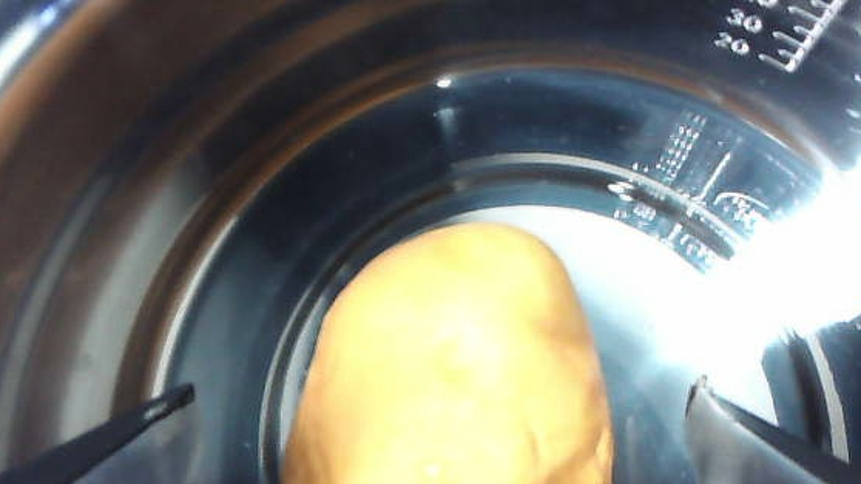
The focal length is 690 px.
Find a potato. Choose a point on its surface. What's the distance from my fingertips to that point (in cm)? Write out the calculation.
Where the fingertips would meet: at (445, 403), depth ≈ 13.4 cm
Potato: at (449, 449), depth ≈ 9.6 cm
Ahead = object depth - fingertip depth = 9.6 - 13.4 = -3.8 cm
Right of the fingertips ≈ 0.1 cm
Down from the fingertips ≈ -0.1 cm
Straight-line distance = sqrt(ahead^2 + right^2 + down^2) = sqrt((-3.8)^2 + 0.1^2 + (-0.1)^2) = 3.8 cm
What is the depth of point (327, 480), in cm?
10.1
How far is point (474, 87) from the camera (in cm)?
16.7
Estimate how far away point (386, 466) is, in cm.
9.6
